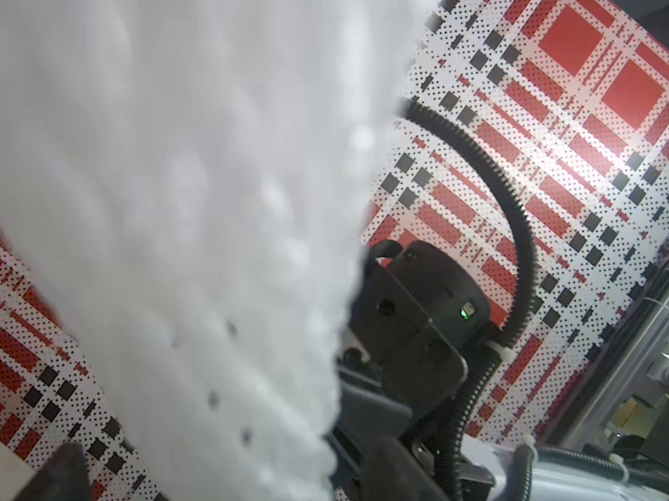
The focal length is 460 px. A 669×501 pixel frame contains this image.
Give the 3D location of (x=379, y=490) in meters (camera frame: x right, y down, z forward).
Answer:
(0.007, 0.040, 0.092)

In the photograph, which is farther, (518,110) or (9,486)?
(518,110)

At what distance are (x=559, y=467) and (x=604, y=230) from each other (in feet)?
1.574

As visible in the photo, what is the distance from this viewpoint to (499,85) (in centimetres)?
70.0

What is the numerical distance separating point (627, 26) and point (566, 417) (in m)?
0.525

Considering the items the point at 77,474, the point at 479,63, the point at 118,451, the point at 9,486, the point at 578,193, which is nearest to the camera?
the point at 77,474

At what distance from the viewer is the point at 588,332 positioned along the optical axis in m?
0.759

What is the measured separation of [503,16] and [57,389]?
0.782 meters

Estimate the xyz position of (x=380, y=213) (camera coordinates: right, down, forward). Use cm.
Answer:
(5.6, -5.0, 66.4)

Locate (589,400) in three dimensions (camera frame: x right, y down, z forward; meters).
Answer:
(0.328, 0.183, 0.740)

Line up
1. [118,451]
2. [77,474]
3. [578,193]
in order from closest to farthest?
[77,474] < [118,451] < [578,193]

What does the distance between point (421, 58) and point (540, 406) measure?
48.4cm

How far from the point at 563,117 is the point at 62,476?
2.545 feet

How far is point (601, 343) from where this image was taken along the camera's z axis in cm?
76.6

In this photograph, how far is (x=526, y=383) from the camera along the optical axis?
2.427 feet

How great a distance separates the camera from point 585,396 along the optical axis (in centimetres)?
74.6

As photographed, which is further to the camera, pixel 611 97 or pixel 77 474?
pixel 611 97

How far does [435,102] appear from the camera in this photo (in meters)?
0.677

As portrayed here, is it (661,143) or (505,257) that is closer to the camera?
(505,257)

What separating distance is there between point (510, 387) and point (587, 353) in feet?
0.390

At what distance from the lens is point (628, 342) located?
0.752 metres

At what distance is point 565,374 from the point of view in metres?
0.754

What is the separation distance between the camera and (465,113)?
2.261 ft
